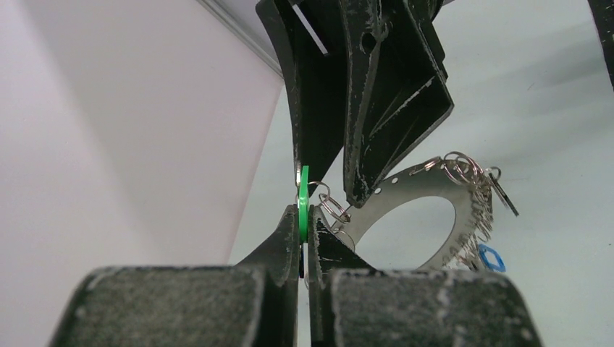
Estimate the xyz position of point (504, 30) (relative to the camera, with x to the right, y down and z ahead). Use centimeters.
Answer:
(33.1, -24.3, 52.4)

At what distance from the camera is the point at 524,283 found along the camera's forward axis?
34.8 centimetres

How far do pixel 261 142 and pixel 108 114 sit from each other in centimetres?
37.6

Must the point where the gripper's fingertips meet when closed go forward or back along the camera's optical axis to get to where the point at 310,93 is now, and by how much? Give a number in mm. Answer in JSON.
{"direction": "forward", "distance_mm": 45}

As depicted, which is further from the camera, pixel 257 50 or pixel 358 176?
pixel 257 50

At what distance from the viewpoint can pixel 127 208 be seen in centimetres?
60.0

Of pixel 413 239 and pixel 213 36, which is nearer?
pixel 413 239

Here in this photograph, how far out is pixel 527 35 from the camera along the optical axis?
0.491 meters

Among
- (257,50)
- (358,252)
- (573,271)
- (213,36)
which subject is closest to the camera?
(573,271)

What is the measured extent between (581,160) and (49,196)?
77.6 cm

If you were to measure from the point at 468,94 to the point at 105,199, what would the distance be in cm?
67.0

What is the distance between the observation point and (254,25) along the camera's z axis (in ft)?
2.854

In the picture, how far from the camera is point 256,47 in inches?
35.77

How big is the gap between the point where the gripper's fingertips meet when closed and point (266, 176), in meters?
0.652

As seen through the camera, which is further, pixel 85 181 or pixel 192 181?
pixel 192 181

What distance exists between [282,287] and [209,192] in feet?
2.390

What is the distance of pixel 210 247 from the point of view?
2.334 feet

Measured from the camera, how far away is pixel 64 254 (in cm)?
51.8

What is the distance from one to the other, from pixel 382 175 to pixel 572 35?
48.1cm

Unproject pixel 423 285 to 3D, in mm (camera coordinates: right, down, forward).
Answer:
(12, 12, 34)

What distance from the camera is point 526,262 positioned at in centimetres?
35.6

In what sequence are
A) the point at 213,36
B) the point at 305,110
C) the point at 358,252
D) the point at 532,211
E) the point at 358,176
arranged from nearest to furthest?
the point at 358,176, the point at 305,110, the point at 532,211, the point at 358,252, the point at 213,36

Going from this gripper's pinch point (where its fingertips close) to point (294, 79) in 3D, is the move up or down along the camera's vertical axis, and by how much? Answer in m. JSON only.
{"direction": "up", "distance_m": 0.077}

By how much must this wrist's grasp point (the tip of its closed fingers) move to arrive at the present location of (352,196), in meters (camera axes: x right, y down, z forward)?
(0.024, -0.007, 0.013)

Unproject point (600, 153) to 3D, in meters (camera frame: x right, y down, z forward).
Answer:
(0.339, -0.024, 0.359)

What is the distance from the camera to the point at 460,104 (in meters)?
0.513

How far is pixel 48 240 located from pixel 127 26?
17.70 inches
